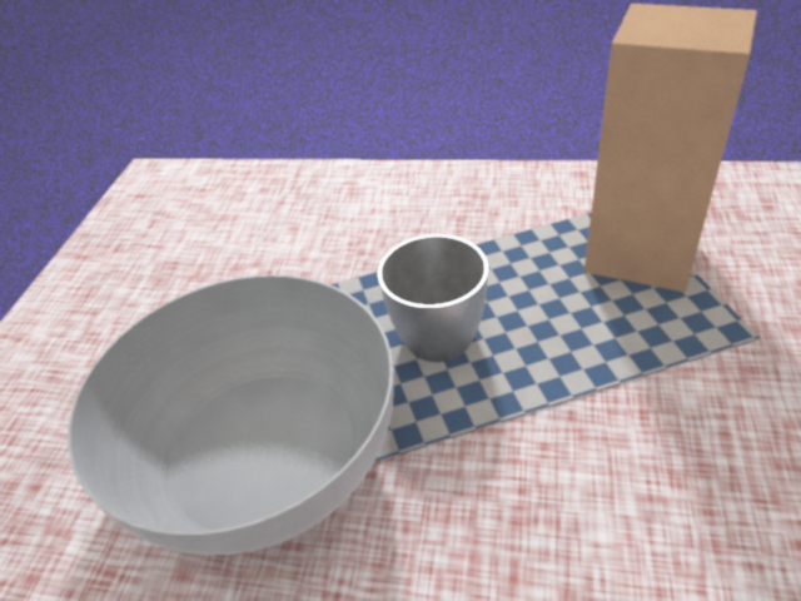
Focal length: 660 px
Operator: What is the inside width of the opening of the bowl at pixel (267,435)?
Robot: ~8 inches
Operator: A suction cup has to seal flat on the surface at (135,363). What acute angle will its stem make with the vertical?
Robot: ~76 deg
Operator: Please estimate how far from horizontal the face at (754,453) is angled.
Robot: ~0 deg
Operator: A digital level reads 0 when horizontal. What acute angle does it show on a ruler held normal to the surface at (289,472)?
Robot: ~90 deg
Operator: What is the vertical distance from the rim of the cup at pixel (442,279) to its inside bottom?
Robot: ~3 inches
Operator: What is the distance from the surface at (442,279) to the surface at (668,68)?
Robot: ~9 inches
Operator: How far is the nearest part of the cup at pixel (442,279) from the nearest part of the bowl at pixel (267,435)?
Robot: ~1 inch
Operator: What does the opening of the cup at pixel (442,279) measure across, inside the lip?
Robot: ~3 inches
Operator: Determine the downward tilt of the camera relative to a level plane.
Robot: ~43 deg
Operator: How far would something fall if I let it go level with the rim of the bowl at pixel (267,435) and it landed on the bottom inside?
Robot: ~3 inches
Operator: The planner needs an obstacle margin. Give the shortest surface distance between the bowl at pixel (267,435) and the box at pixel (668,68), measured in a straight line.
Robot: ~9 inches
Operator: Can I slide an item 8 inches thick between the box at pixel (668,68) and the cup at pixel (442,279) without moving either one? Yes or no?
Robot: No
